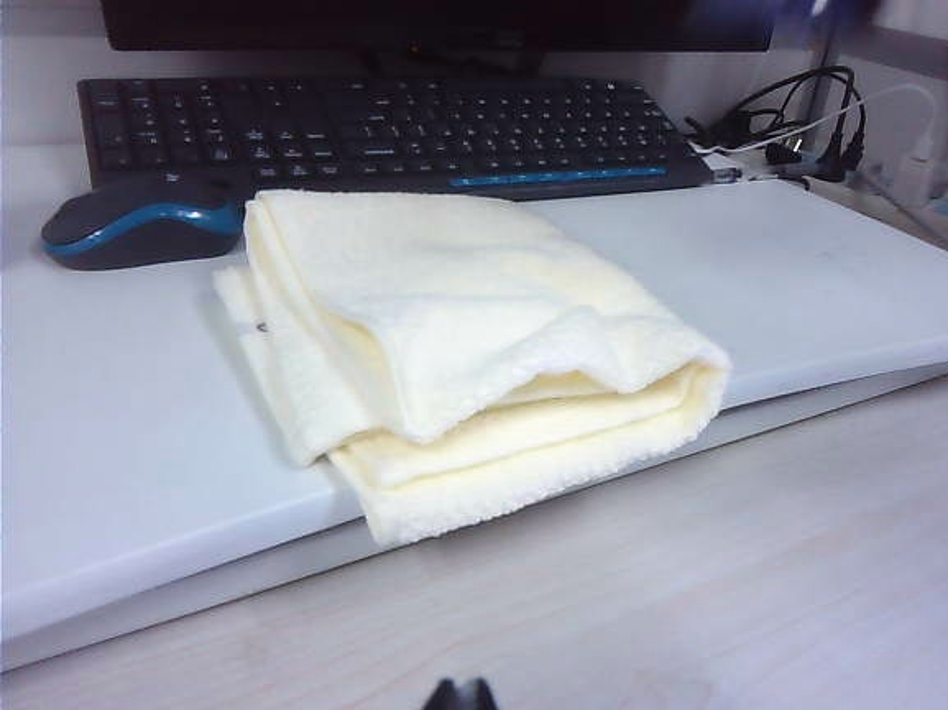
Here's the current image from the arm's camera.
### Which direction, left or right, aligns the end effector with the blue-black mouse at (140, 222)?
Left.

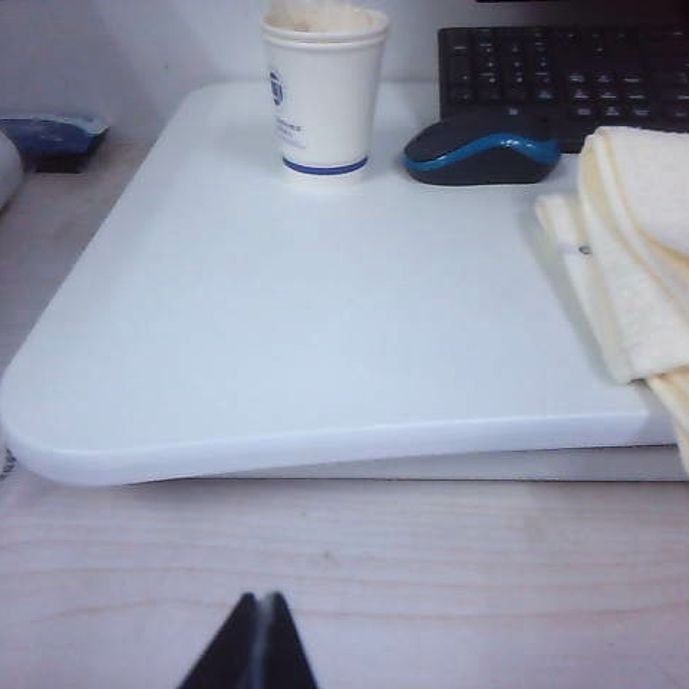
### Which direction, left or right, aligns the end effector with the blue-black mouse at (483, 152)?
Right.

